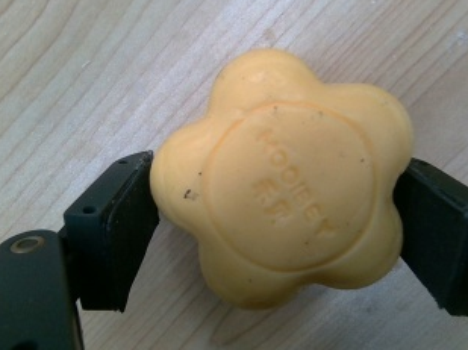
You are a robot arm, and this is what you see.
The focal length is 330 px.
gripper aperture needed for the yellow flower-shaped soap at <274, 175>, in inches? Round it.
2 inches
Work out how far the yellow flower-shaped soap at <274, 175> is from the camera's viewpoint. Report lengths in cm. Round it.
6 centimeters
